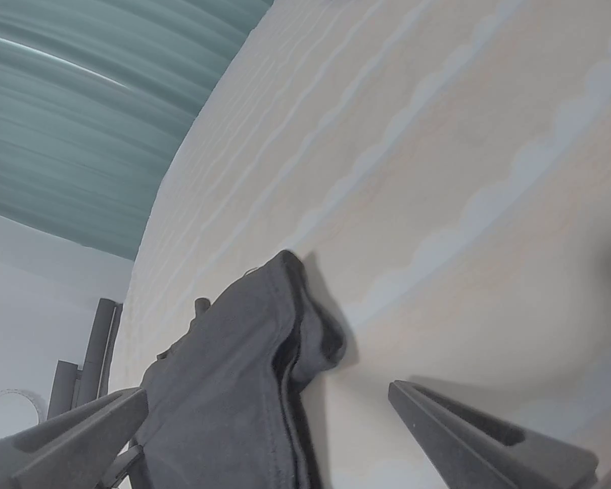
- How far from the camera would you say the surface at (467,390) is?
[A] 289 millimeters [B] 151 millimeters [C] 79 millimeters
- C
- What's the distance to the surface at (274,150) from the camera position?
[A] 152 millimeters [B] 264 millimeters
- B
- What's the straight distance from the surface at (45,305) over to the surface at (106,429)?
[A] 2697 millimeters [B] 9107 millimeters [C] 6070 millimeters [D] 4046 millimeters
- A
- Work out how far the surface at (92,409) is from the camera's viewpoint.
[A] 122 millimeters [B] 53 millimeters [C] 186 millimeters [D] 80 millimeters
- B
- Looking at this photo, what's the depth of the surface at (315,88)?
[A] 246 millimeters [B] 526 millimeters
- A
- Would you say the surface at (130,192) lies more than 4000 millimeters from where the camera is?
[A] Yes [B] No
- B
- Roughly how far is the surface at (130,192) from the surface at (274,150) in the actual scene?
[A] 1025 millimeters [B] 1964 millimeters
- B
